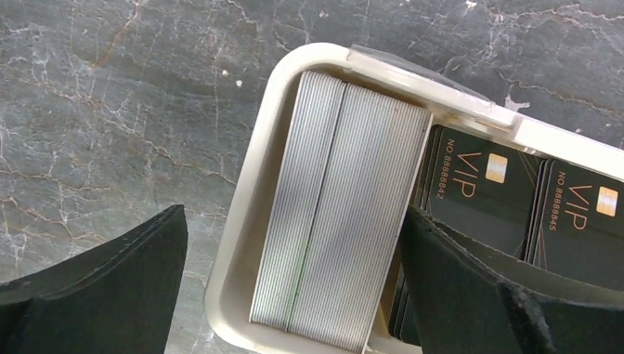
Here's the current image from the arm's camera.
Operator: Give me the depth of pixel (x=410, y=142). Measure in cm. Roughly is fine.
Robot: 12 centimeters
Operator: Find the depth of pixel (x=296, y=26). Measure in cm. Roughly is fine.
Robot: 16 centimeters
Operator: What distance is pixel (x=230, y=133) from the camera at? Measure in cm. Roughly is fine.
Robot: 17 centimeters
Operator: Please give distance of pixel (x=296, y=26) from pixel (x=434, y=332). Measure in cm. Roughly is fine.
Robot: 12 centimeters
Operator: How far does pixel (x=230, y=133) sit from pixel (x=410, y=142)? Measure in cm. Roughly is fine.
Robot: 9 centimeters
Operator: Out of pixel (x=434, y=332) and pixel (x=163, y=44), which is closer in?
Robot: pixel (x=434, y=332)
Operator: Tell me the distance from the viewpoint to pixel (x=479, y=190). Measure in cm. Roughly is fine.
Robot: 15 centimeters
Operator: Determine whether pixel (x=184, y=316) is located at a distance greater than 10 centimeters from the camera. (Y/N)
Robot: Y
